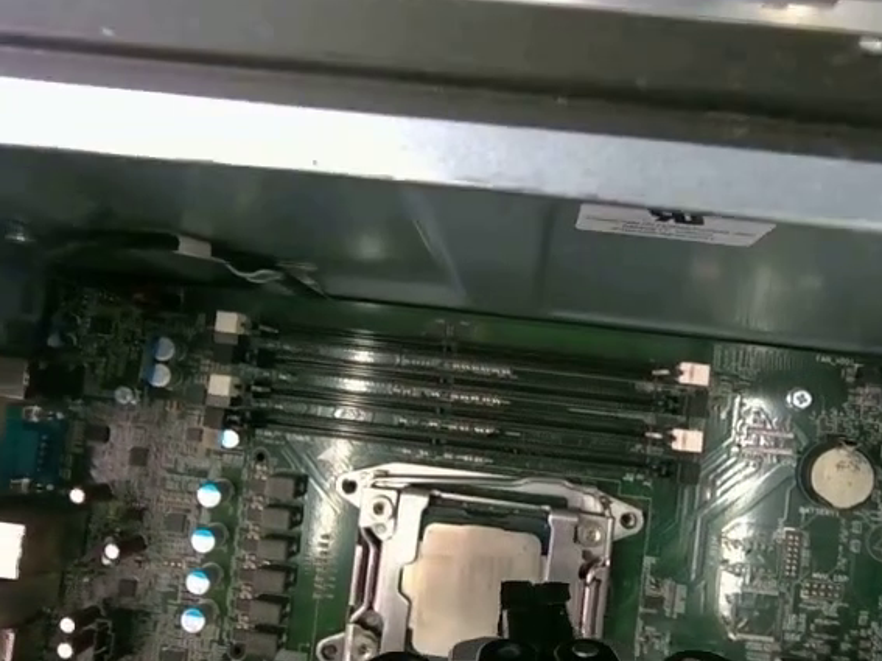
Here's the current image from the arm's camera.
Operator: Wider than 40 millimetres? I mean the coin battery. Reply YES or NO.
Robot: NO
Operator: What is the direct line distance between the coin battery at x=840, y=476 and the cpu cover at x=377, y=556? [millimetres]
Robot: 152
